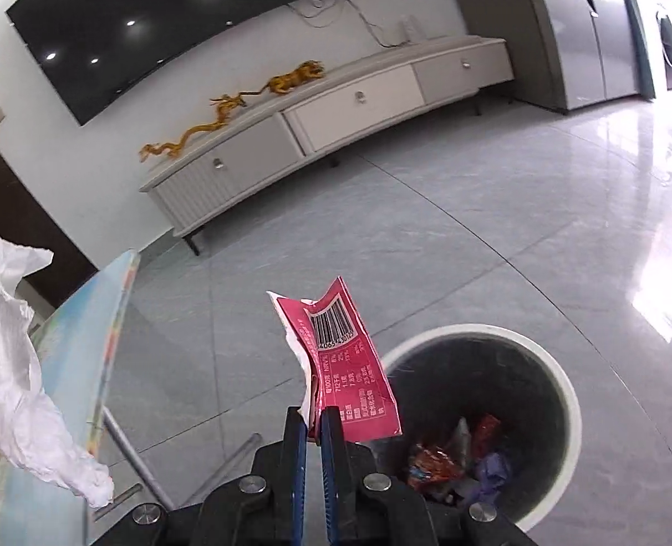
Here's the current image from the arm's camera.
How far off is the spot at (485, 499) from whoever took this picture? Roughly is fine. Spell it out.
thirty-three centimetres

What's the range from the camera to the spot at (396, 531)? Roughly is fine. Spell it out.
six centimetres

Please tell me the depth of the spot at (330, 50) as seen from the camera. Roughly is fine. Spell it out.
one hundred thirty-nine centimetres

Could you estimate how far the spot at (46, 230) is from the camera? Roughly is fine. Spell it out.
one hundred eighty-four centimetres

